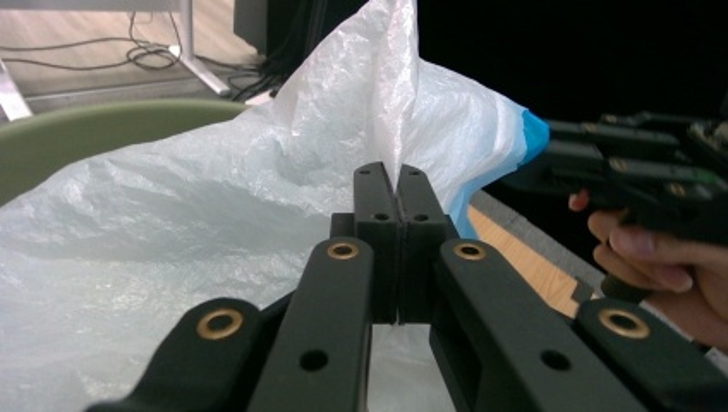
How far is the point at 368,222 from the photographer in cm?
8.6

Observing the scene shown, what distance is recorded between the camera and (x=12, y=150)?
0.478ft

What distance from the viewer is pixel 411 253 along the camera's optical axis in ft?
0.28

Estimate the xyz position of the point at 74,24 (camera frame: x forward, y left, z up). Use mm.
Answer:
(1877, 1469, 920)

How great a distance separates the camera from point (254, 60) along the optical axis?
2.12m

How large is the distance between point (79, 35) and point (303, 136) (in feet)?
7.62

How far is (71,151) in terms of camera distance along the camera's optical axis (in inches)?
6.47

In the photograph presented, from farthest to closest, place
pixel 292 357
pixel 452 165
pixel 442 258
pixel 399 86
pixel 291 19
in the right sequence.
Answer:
pixel 291 19 > pixel 452 165 > pixel 399 86 > pixel 442 258 > pixel 292 357

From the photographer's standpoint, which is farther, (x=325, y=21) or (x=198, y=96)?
(x=198, y=96)

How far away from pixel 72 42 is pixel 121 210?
222.5cm

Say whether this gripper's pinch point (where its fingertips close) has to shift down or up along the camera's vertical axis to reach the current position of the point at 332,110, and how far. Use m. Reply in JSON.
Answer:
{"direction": "up", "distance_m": 0.032}

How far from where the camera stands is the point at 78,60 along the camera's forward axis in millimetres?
1664

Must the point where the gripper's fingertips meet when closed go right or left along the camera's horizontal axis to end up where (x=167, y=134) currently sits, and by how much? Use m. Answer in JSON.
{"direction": "left", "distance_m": 0.106}

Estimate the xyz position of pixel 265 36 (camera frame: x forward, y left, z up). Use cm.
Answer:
(174.4, 46.4, 79.5)

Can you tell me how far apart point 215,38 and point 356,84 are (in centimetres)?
245.5

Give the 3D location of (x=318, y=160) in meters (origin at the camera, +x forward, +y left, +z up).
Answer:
(0.151, 0.018, 0.018)

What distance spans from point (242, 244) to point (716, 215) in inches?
7.72

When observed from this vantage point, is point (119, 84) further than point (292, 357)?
Yes

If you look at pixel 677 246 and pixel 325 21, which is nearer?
pixel 677 246

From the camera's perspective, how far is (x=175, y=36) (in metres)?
2.02

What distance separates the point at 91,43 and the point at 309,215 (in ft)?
7.36

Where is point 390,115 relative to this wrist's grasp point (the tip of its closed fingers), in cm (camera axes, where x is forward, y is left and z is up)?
(1.6, -0.4, 2.5)

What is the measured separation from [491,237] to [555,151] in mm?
343

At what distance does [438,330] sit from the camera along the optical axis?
0.265ft

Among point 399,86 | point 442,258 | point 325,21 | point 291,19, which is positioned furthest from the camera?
point 291,19

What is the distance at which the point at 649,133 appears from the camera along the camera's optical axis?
0.19m

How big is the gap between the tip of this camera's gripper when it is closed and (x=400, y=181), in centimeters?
0.7
